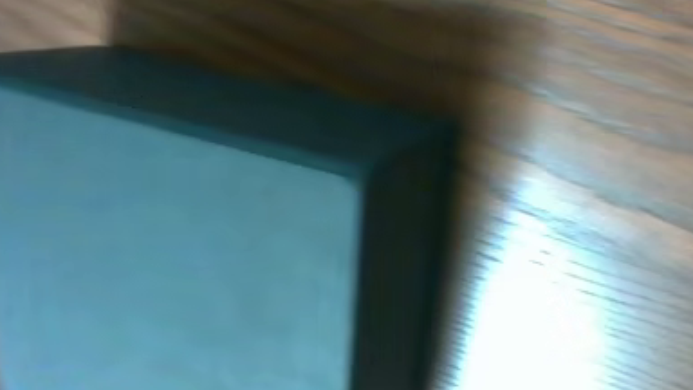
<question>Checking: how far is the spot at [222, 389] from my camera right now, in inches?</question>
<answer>9.1 inches</answer>
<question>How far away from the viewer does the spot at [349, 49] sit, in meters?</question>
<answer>0.254 meters</answer>
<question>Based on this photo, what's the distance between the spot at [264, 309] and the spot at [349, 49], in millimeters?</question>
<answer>116 millimeters</answer>
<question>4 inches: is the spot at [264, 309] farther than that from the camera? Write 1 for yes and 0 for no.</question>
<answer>1</answer>
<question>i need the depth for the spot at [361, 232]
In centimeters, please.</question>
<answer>18.0 centimeters</answer>
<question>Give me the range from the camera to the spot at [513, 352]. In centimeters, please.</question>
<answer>25.4 centimeters</answer>
